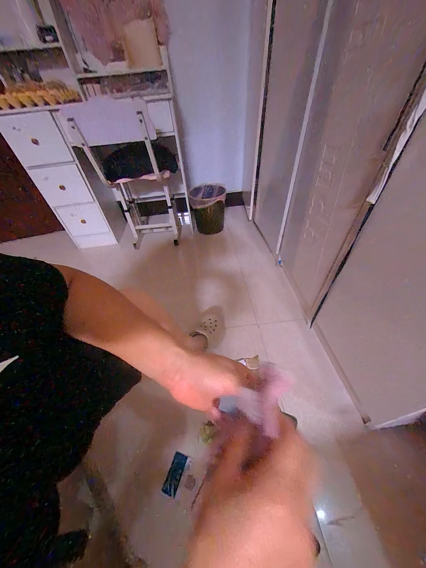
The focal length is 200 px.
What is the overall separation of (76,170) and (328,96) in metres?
1.145

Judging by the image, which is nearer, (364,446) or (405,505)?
(405,505)

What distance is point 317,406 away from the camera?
66.4cm

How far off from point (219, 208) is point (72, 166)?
0.814 meters

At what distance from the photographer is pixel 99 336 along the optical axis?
10.89 inches

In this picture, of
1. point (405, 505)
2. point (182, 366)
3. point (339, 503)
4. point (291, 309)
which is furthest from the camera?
point (291, 309)

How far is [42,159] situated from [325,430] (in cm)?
163.4

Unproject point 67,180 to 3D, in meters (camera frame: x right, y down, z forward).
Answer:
(-0.775, -0.552, 1.057)

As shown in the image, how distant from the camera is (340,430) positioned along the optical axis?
601mm

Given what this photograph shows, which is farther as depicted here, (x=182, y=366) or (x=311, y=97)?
(x=311, y=97)

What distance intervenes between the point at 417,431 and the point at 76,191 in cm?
168.4

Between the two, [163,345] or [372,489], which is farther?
[372,489]

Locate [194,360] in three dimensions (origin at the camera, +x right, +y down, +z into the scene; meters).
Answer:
(-0.021, 0.085, 0.221)

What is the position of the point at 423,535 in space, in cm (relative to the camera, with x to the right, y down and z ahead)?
(44.3, 52.9, 41.7)

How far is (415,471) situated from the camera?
0.477 meters

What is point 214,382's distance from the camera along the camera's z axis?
0.211 meters

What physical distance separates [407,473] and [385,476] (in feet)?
0.158

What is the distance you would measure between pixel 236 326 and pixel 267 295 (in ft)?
0.692

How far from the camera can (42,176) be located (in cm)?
100.3

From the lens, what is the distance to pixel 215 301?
960 mm

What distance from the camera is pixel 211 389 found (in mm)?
213

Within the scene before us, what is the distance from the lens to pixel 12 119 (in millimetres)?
833

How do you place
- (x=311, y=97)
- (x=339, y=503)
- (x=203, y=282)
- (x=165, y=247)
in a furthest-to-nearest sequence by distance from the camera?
(x=165, y=247), (x=203, y=282), (x=311, y=97), (x=339, y=503)
